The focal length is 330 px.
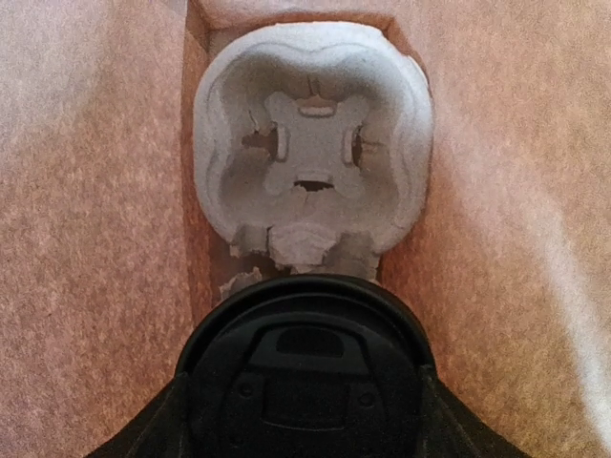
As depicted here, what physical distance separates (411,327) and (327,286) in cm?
2.7

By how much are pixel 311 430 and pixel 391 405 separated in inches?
0.84

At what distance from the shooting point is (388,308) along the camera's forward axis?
0.285 feet

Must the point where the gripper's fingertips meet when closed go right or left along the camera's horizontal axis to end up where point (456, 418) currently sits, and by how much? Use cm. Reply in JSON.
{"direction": "right", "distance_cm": 3.5}

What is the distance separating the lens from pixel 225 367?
79 mm

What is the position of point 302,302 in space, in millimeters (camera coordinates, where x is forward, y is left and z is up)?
(85, -1, -20)

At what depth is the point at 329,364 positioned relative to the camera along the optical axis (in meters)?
0.078

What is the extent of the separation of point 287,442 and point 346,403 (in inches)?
0.71

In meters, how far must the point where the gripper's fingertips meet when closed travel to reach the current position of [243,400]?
0.024

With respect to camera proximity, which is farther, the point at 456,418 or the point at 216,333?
the point at 216,333

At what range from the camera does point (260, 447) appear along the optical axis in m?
0.071

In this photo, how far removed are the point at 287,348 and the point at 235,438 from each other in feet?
0.092

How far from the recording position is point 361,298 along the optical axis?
89 mm

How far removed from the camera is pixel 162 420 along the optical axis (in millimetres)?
65

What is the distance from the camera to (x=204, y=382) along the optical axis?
77mm

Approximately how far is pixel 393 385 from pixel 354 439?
0.017m

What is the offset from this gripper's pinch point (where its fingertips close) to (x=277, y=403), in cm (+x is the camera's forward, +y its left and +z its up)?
(-1.8, 0.6, 0.7)

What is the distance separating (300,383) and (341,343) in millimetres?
15

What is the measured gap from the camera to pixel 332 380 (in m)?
0.077

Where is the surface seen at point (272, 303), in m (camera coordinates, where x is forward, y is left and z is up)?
(0.086, 0.007, -0.021)

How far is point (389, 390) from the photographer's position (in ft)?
0.244

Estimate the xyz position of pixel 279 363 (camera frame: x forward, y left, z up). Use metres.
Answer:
(0.079, 0.005, -0.035)

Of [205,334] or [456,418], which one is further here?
[205,334]
